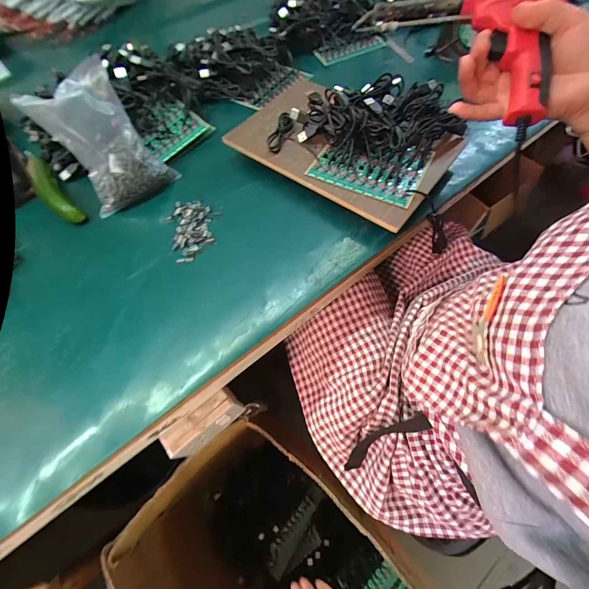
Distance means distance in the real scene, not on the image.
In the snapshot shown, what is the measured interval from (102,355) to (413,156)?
1.526 feet

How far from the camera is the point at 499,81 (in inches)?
12.15

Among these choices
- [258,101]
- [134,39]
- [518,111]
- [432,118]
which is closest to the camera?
[518,111]

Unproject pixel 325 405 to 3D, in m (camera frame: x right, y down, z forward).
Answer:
(0.043, 0.152, 0.399)

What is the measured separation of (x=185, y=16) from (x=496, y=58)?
0.781 m

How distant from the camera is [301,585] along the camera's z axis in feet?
1.479

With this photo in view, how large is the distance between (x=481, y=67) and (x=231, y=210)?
0.328 meters

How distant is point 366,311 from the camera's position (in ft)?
1.351

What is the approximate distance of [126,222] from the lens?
415mm

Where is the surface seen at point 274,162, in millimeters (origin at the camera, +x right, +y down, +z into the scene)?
(-28, -184, 407)

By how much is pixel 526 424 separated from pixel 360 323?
0.248 metres

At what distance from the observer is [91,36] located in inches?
26.61

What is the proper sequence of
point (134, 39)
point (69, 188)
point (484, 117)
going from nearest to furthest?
point (484, 117) → point (69, 188) → point (134, 39)

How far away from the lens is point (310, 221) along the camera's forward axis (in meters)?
0.401

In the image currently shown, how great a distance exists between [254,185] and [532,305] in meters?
0.376

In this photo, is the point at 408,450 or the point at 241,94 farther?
the point at 241,94

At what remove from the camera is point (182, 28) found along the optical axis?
735mm

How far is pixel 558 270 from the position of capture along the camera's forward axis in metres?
0.187

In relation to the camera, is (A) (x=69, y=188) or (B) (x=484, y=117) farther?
(A) (x=69, y=188)

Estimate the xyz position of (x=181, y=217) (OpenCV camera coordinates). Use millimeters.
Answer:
(-160, -109, 410)

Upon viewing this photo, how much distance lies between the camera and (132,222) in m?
0.416

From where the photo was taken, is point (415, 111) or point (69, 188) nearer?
point (415, 111)

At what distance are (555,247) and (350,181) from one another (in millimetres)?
240
